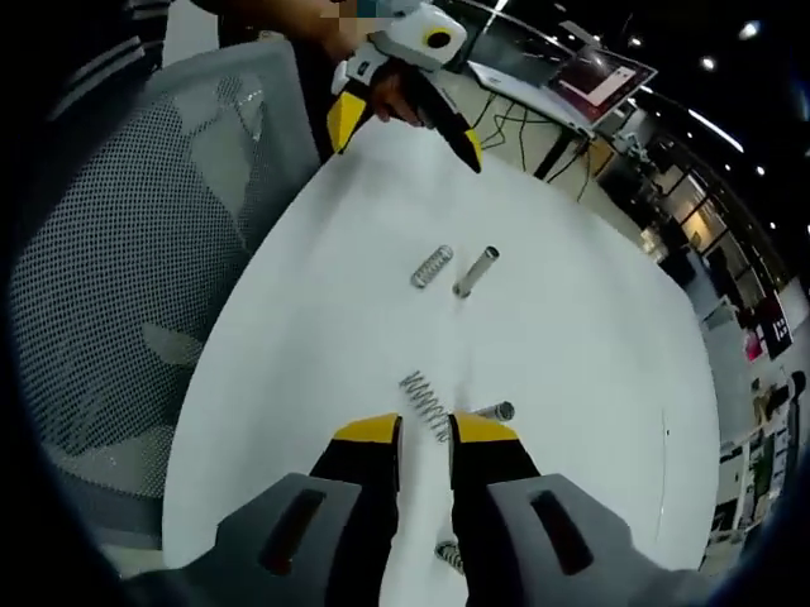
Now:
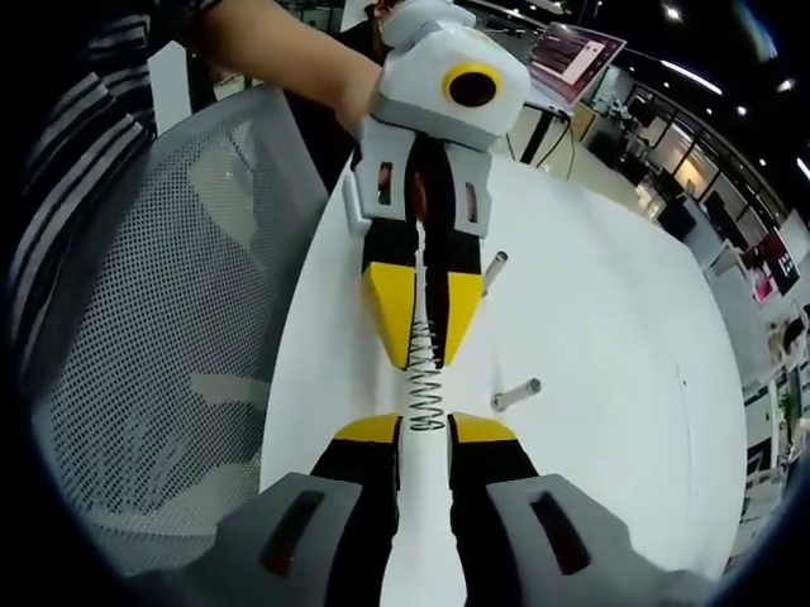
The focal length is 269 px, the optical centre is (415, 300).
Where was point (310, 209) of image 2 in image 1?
[301, 177]
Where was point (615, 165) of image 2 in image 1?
[625, 206]
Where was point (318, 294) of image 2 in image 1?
[285, 262]
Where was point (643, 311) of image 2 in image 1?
[634, 347]
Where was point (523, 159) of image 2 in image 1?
[535, 175]
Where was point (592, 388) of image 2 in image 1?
[569, 419]
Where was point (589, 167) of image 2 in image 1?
[599, 200]
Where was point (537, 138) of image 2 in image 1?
[552, 158]
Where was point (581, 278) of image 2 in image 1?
[574, 300]
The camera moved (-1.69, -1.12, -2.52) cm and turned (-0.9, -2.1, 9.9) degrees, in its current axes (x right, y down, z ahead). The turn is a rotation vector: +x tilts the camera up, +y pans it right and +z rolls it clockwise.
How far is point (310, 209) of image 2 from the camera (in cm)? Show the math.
Same point in image 1: (301, 177)
Lens distortion: too large to triangulate
Depth by eye: about 28.9 cm
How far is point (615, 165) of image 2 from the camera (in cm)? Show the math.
Same point in image 1: (625, 206)
Lens distortion: too large to triangulate
Depth by eye: about 315.1 cm
